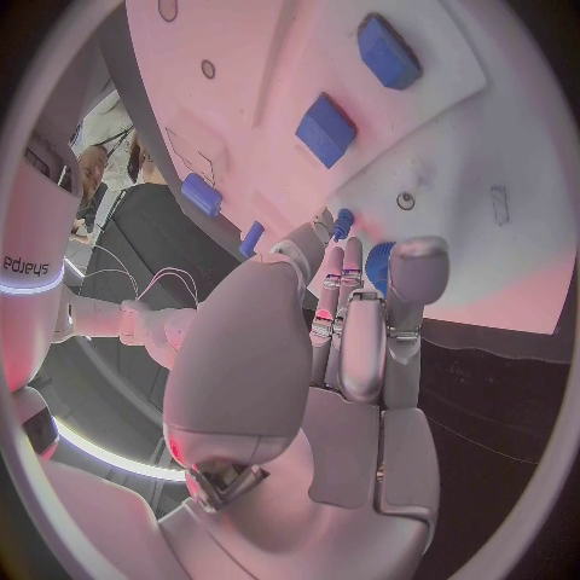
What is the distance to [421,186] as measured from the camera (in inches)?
2.50

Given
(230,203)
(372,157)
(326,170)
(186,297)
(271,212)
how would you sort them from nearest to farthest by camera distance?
(372,157) < (326,170) < (271,212) < (230,203) < (186,297)

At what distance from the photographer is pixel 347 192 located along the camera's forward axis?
98 mm

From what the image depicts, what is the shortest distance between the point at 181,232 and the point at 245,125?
1701 mm

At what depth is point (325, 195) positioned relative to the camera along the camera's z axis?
110 millimetres

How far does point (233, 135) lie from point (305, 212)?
0.083 meters

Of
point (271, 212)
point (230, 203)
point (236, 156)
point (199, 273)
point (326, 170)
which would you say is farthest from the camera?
point (199, 273)

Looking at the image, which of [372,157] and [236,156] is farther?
[236,156]

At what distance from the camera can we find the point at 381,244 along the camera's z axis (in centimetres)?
10.2

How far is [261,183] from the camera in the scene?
14.3 cm

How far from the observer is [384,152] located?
0.063m

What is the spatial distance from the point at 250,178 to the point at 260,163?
30 millimetres

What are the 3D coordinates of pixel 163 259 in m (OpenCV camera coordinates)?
(-1.151, -0.232, 1.186)

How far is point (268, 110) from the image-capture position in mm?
76

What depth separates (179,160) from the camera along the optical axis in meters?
0.200

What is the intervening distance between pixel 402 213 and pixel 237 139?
13.3 cm

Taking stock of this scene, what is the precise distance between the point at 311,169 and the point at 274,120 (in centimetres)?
3.5

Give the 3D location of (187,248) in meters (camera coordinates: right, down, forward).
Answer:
(-1.011, -0.335, 1.371)

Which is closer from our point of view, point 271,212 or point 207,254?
point 271,212

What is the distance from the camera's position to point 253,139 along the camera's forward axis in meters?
0.103

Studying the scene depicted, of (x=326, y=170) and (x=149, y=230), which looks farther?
(x=149, y=230)

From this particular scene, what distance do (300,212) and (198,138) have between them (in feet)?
0.381

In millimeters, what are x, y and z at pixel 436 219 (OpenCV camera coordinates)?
(82, -33, 69)
